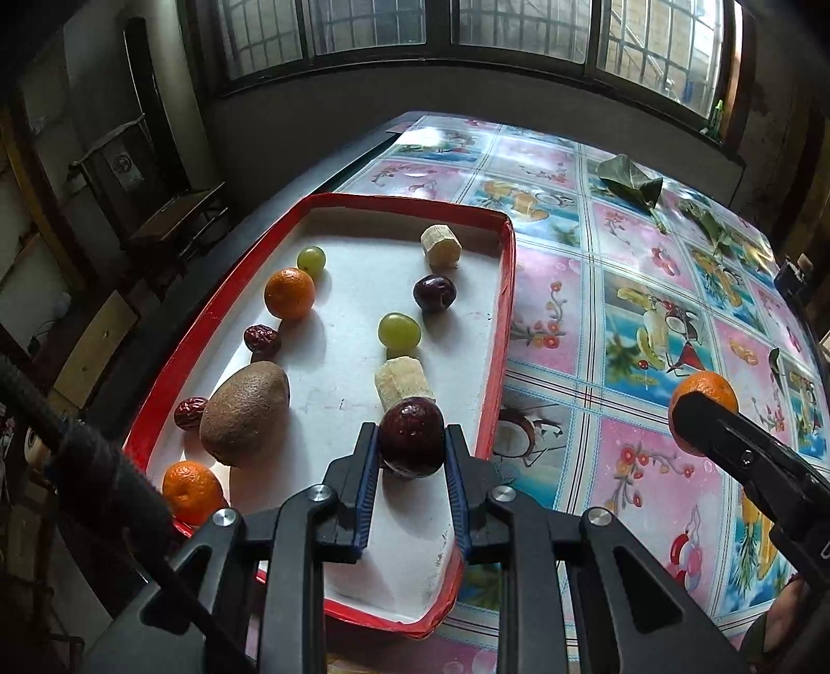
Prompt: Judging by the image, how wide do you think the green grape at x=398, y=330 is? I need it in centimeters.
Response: Approximately 2.6cm.

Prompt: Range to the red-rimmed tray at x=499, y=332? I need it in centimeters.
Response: 18.5cm, roughly.

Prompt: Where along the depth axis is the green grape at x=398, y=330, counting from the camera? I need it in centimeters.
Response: 18.9cm or so.

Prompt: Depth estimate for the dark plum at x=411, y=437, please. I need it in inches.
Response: About 4.3in from the camera.

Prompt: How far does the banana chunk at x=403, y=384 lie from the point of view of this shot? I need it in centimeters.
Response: Approximately 16.0cm.

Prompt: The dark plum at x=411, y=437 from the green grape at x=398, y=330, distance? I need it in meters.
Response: 0.091m or so.

